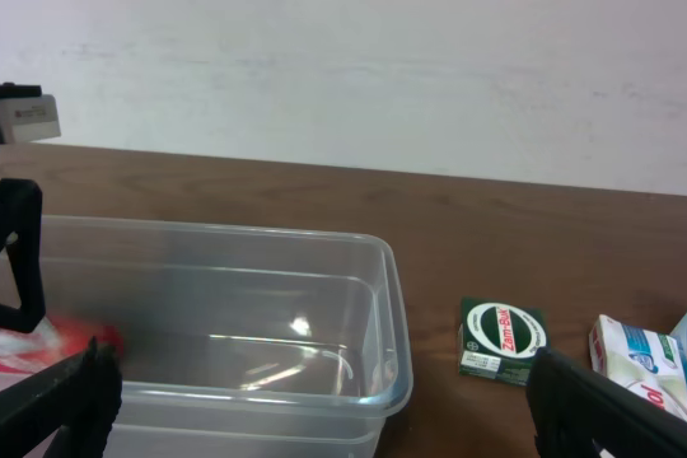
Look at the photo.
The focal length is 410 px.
Does steering the gripper right carry it away from the dark green Zam-Buk box @ (501, 342)? Return a boolean. Answer: false
Horizontal direction for moving the dark green Zam-Buk box @ (501, 342) to the white box @ (639, 363)? (left/right) Answer: right
